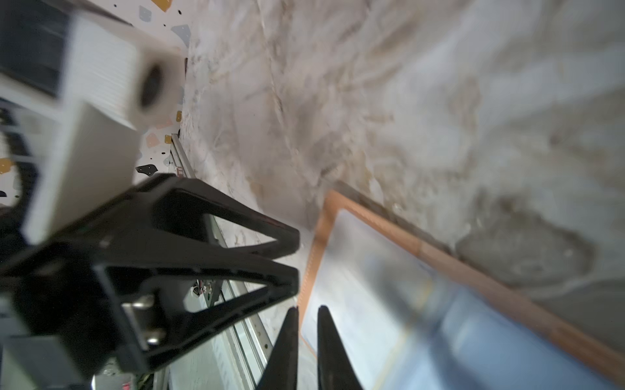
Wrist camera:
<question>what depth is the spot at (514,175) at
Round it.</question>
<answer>~3 inches</answer>
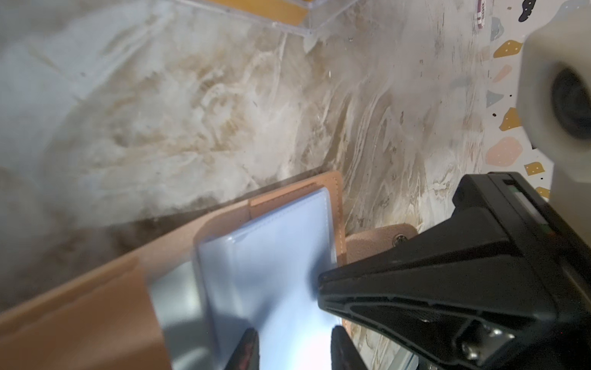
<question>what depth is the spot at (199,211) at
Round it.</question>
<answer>~3 inches</answer>
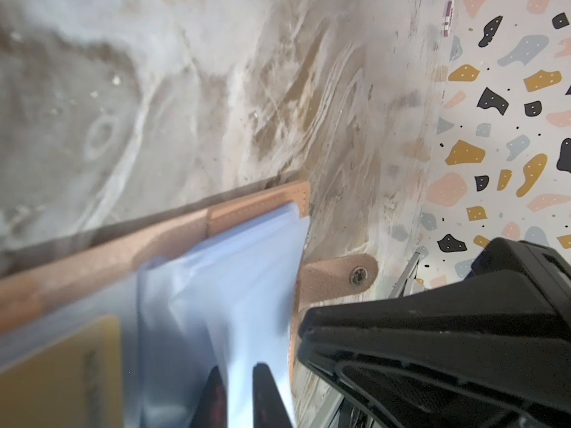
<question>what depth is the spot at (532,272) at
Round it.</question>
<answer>~5 inches</answer>
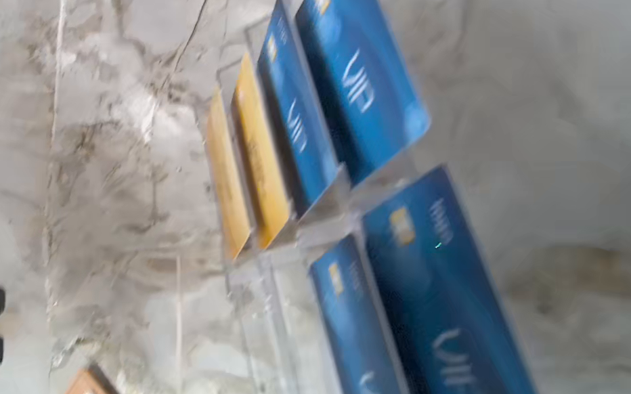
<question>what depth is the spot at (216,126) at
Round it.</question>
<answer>~10 inches</answer>
